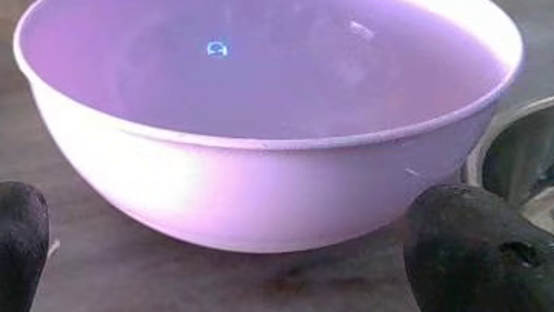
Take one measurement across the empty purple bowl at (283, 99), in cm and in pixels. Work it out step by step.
Real size: about 10.5 cm
Edges: (36, 99), (497, 99)
Size in the image = 497 - 36 = 461 px
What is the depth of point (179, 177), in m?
0.135
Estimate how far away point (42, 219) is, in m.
0.102
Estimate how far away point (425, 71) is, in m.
0.197
